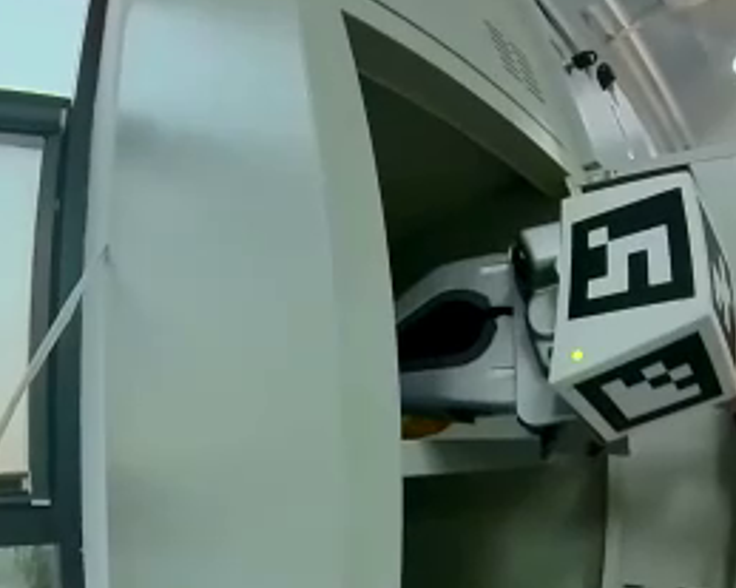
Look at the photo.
If you measured from the camera, would pixel (x=336, y=370) or pixel (x=52, y=169) be closer? Reply in plain English.
That would be pixel (x=336, y=370).
I want to know how far pixel (x=475, y=166) is from the camera. Use centimetres. Reply in plain English.
Close to 38.7cm.
How far away does pixel (x=78, y=75) sit from the point where this was shot, in centimetres? Reply in plain English.
I'd say 81.4cm.
What is the distance between the camera and pixel (x=75, y=350), in centimetres? Reply in plain English.
62.6cm, roughly.
Give me the range from the camera to pixel (x=484, y=151). Use centimetres. Reply in plain English.
36.1cm from the camera.
